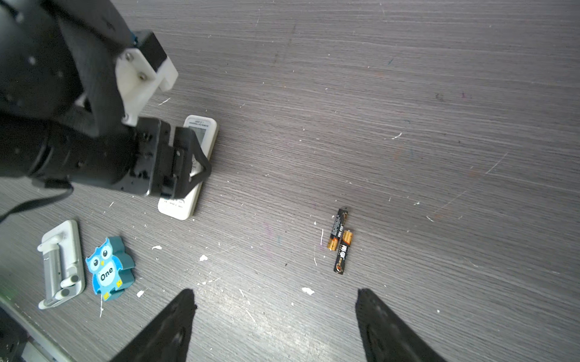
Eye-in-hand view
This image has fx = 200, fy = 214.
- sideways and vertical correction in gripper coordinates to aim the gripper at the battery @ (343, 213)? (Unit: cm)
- Right by 7.4 cm, down by 3.9 cm
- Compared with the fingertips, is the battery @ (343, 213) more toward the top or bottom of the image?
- Top
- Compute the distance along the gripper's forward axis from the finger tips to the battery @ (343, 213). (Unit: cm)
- 12.1 cm
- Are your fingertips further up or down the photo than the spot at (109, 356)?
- Up
